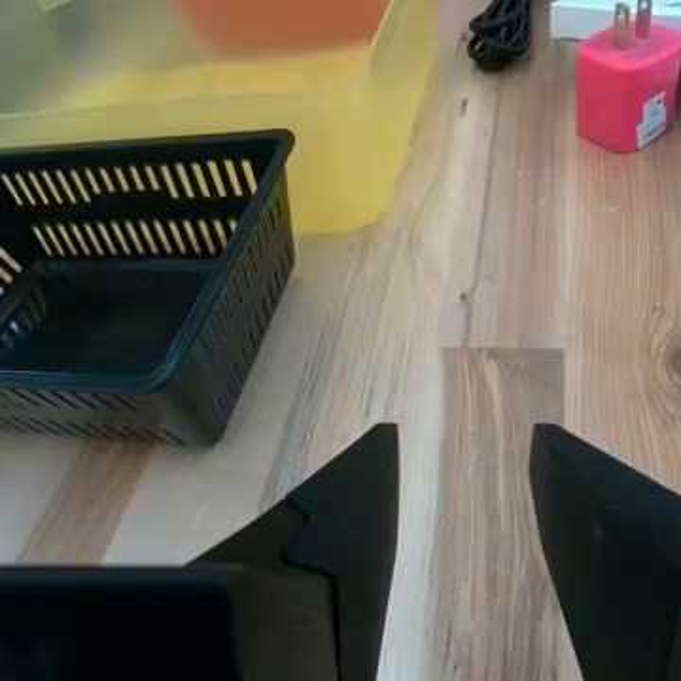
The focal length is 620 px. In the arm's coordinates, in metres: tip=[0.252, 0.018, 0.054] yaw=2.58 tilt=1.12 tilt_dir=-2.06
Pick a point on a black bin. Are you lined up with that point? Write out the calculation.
Black bin: pixel (69, 284)
Spot straight below the gripper: (491, 592)
Offset right in the image: about -0.169 m
Offset up in the image: about 0.138 m
Image right, in the arm's axes = (cos(yaw), sin(yaw)) = (cos(2.58), sin(2.58)) = (-0.846, 0.533)
Image up, in the arm's axes = (-sin(yaw), cos(yaw)) = (-0.533, -0.846)
Move = offset right * image right + offset up * image up = -0.169 * (-0.846, 0.533) + 0.138 * (-0.533, -0.846) = (0.069, -0.207) m
Goal = tip + move = (0.252, 0.018) + (0.069, -0.207) = (0.321, -0.189) m
Length of the move = sqrt(0.069^2 + (-0.207)^2) = 0.218 m
Lined up (within 0.02 m)? 0.218 >= 0.02, so no
